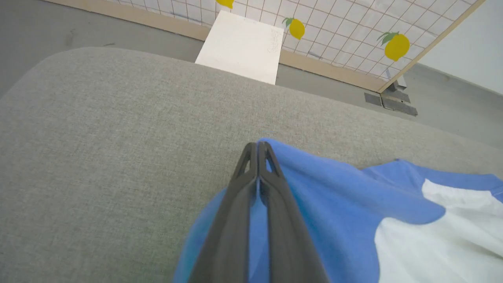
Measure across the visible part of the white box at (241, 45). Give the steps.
Real size ≈ 22.2 cm
Opposite edges: (207, 36), (279, 55)
Size in pixels = √((279 - 207)² + (55 - 36)²) = 74 px
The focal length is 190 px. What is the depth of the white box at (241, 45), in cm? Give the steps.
Distance = focal length · real size / size in pixels = 190 · 22.2 / 74 = 57.0 cm
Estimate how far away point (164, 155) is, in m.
0.167
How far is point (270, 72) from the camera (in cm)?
54.3
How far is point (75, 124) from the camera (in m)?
0.170
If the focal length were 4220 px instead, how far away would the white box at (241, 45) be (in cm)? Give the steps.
Distance = focal length · real size / size in pixels = 4220 · 22.2 / 74 = 1266.0 cm
